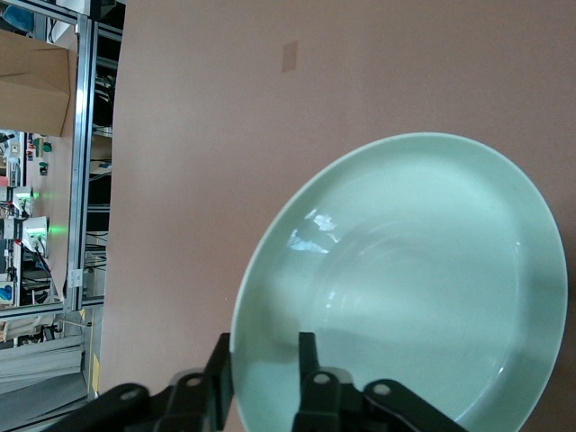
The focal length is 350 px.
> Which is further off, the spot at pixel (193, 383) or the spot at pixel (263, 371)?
the spot at pixel (263, 371)
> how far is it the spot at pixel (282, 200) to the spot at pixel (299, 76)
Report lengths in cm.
approx. 12.7 centimetres
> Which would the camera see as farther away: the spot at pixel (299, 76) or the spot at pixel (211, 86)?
the spot at pixel (211, 86)
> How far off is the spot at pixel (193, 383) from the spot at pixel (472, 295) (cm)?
approx. 13.7 centimetres
